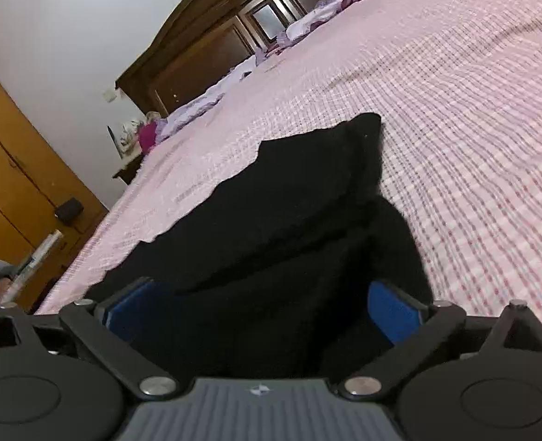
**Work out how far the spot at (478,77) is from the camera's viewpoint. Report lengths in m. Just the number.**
0.26

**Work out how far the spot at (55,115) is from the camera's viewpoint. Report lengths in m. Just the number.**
2.43

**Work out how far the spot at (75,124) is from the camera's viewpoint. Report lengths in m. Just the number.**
2.47

